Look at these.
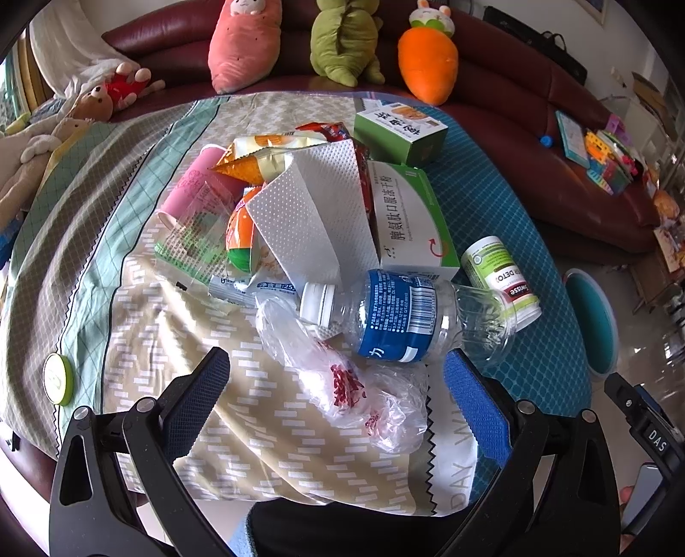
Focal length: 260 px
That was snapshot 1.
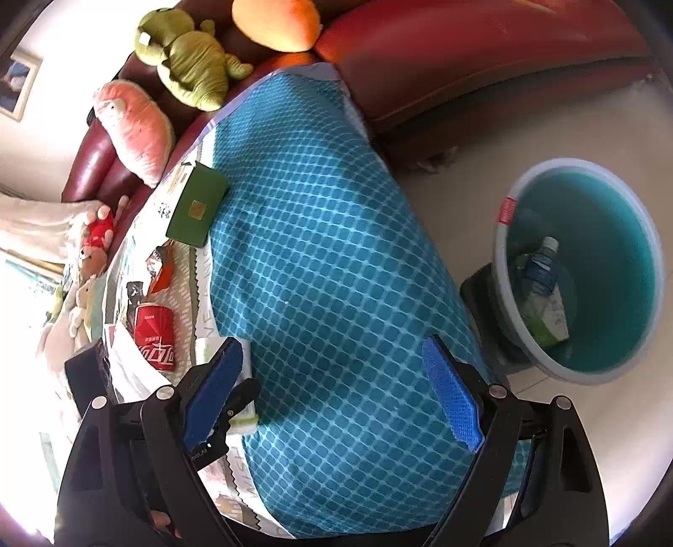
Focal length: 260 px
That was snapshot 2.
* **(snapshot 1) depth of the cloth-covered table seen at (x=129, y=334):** 17.6 cm.
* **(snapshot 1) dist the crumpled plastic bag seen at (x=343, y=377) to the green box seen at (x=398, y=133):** 26.9 cm.
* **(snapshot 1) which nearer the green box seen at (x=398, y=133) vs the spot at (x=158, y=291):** The spot at (x=158, y=291).
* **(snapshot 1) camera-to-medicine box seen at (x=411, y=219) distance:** 22.0 cm.
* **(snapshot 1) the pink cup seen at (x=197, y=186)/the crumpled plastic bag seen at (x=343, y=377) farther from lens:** The pink cup.
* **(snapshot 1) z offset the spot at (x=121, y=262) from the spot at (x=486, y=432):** 14.1 cm.
